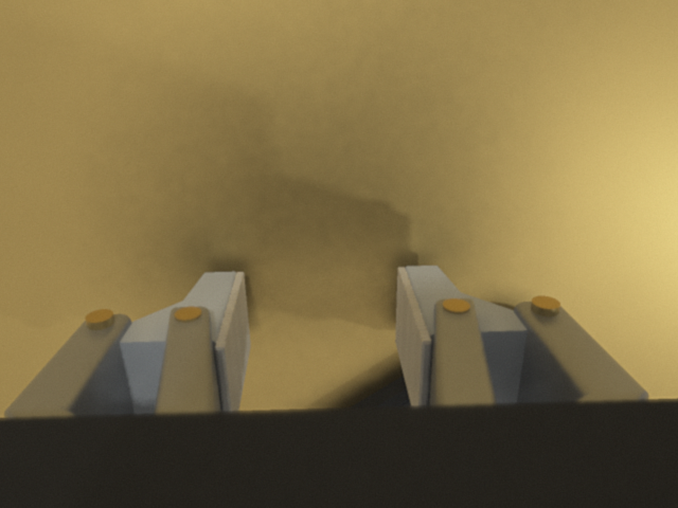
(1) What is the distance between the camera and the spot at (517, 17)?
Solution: 10.1 centimeters
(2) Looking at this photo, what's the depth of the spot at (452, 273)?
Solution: 12.0 centimeters
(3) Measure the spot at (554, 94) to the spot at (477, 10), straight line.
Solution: 2.2 centimeters
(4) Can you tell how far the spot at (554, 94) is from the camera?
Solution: 10.7 centimeters
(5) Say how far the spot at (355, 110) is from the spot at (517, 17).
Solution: 3.4 centimeters
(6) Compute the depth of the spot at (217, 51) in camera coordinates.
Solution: 10.1 centimeters
